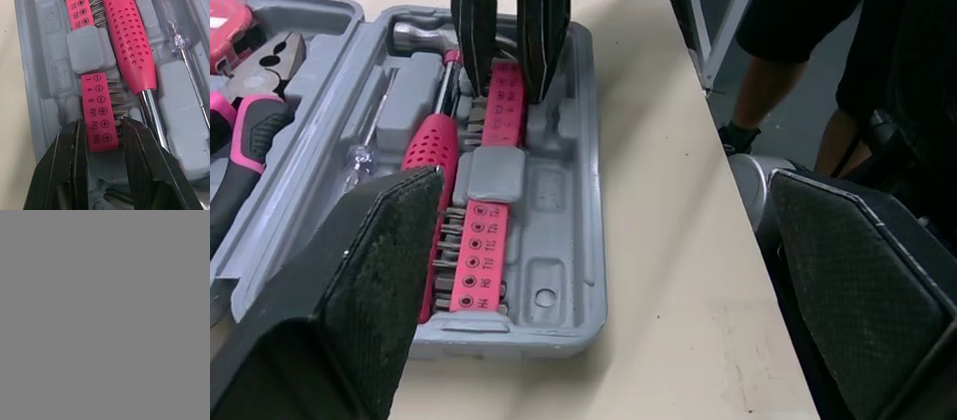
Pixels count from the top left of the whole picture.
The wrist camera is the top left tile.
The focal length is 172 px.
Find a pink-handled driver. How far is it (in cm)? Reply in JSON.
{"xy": [132, 44], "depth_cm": 10.5}
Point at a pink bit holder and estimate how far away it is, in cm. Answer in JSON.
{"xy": [97, 109], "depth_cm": 10.2}
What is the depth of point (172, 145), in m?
0.10
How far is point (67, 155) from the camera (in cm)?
6.4
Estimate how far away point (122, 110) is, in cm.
10.5
